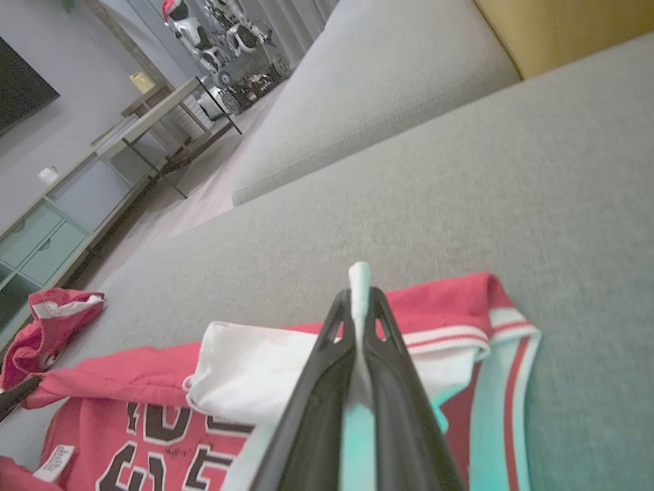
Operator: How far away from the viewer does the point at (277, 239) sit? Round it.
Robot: 34 centimeters
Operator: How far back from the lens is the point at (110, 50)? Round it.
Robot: 322 centimeters
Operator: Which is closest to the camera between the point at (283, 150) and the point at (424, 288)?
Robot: the point at (424, 288)
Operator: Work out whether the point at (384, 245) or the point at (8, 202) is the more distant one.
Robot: the point at (8, 202)
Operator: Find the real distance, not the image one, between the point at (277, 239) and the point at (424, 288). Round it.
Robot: 20 centimeters
